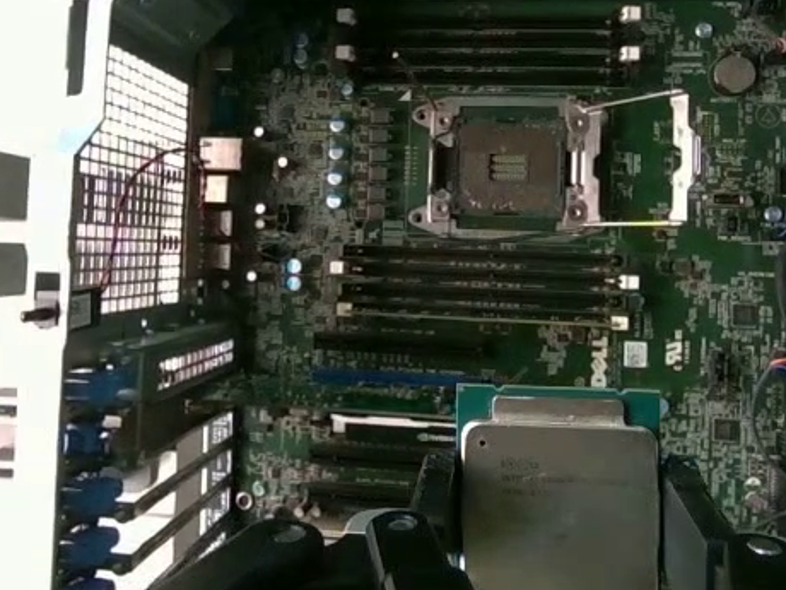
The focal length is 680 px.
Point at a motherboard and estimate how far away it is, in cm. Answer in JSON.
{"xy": [513, 192], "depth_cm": 35.8}
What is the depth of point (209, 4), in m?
0.316
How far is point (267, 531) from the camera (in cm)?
10.7
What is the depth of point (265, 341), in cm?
37.5
